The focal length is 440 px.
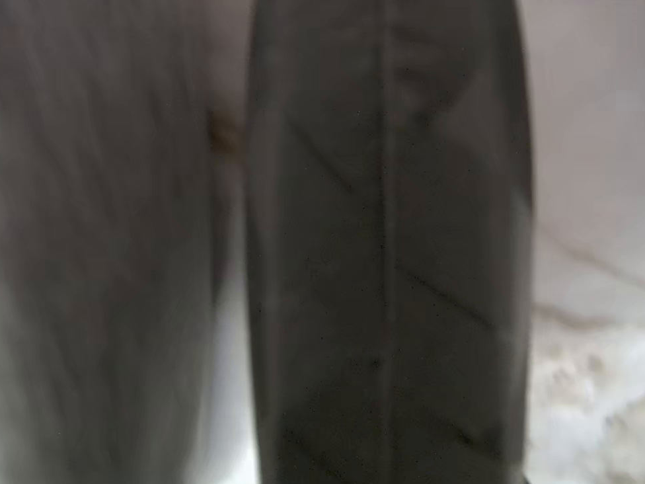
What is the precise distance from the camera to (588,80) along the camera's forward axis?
3.03 inches

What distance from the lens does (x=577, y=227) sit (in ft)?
0.286

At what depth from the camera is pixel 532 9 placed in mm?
75

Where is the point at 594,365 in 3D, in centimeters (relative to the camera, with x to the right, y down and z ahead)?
(6.4, 2.7, 9.8)

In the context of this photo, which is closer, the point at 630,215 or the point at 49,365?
the point at 49,365

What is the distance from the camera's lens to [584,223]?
0.285ft

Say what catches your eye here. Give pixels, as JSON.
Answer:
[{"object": "dark glasses case", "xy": [388, 227]}]

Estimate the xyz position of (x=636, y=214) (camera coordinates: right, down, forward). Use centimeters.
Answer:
(6.6, -0.5, 8.3)

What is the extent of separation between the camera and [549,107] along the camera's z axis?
0.080m

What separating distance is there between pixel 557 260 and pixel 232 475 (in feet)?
0.336

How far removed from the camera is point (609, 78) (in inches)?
2.98

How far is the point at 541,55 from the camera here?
7.7cm

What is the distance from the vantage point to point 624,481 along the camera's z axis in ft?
0.353

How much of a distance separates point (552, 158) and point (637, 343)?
0.047 metres

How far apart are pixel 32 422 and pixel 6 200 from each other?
0.075 ft
